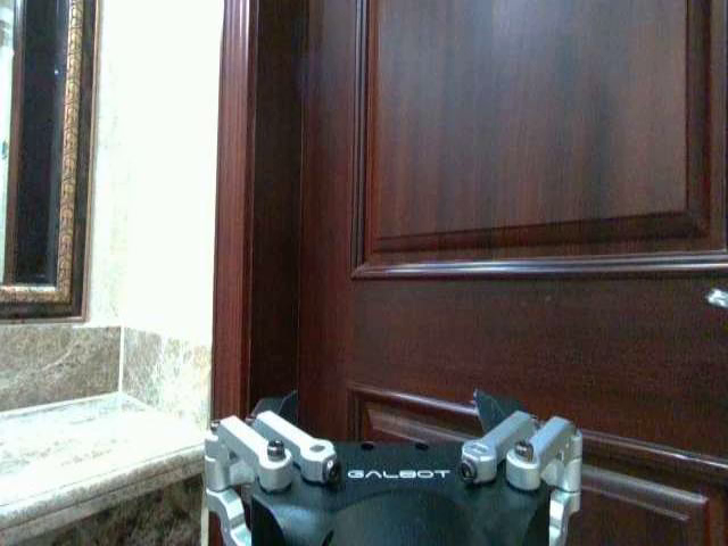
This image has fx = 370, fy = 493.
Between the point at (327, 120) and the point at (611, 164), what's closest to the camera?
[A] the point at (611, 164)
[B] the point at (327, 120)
A
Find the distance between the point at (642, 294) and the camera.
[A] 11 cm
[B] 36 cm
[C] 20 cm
B
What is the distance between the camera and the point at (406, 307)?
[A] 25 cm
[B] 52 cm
B
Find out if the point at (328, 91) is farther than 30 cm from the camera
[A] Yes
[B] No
A
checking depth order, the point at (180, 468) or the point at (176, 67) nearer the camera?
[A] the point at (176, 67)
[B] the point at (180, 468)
B
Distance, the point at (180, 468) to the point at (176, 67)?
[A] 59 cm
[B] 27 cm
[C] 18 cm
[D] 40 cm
A
